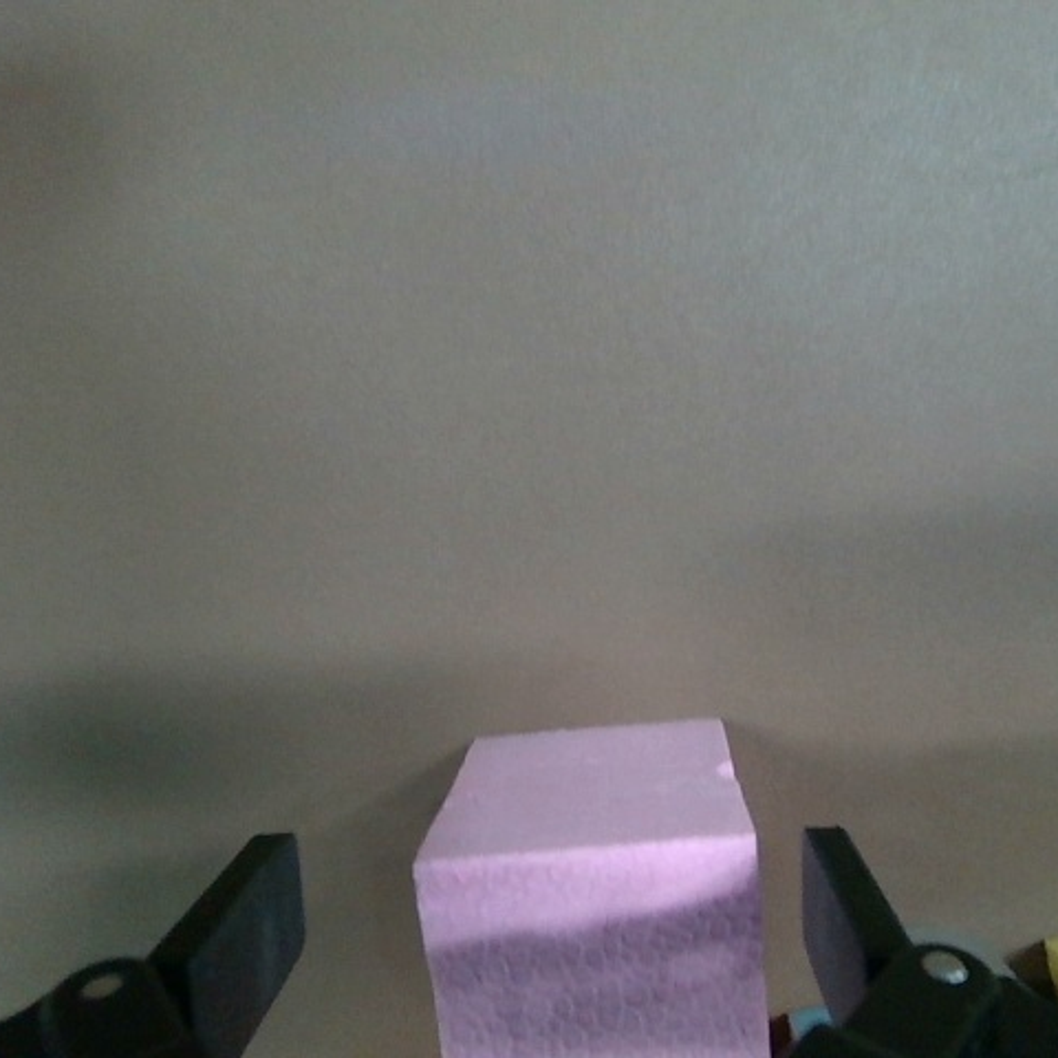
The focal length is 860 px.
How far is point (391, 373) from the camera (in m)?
0.20
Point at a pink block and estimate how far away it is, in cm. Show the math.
Pixel: (589, 858)
Endpoints: (419, 906), (757, 887)
Apparent span = √((757 - 419)² + (906 - 887)²) = 339 px
Real span ≈ 5.8 cm
Distance from the camera = focal length · real span / apparent span = 860 · 5.8 / 339 = 14.7 cm
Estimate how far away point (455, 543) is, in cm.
20.1
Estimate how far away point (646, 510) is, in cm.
19.9
